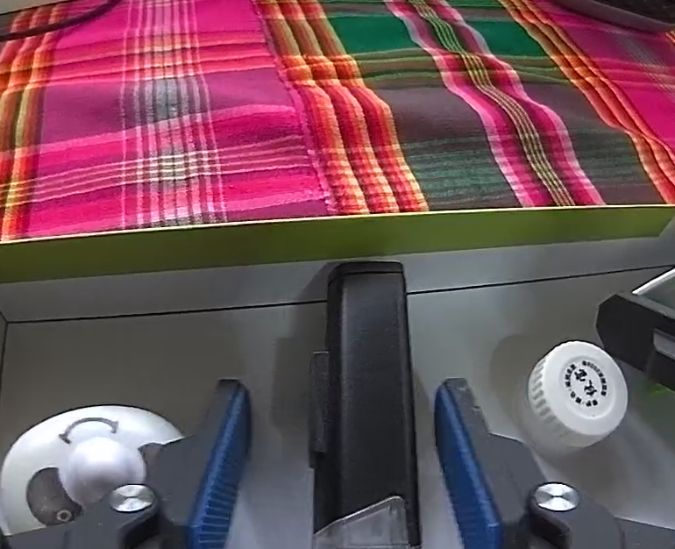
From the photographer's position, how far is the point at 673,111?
0.244 metres

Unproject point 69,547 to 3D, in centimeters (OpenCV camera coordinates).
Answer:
(-3.9, 4.1, 6.5)

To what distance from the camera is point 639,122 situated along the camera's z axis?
23.0 centimetres

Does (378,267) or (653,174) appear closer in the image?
(378,267)

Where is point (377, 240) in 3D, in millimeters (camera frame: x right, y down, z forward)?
(10, -8, 130)

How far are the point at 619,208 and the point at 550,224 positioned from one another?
23mm

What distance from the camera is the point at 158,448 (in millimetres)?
105

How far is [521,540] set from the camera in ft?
0.231

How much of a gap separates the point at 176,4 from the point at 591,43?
231 millimetres

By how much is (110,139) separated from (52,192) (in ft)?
0.096

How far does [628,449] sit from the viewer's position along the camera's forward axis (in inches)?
5.30

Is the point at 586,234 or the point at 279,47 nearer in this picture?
the point at 586,234

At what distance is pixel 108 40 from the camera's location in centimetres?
20.7

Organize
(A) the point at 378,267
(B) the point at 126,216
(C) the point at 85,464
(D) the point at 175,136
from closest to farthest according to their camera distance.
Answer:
(C) the point at 85,464 → (A) the point at 378,267 → (B) the point at 126,216 → (D) the point at 175,136

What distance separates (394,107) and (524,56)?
0.100m

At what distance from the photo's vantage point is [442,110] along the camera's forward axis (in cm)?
20.0

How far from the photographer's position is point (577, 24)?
11.14 inches

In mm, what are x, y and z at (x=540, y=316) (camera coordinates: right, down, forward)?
(61, 13, 155)

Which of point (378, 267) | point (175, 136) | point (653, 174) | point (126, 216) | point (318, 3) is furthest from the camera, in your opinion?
point (318, 3)

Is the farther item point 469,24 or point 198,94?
point 469,24

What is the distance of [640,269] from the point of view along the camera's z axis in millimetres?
170

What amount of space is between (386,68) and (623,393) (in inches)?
6.30

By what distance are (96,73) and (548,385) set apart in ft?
0.658
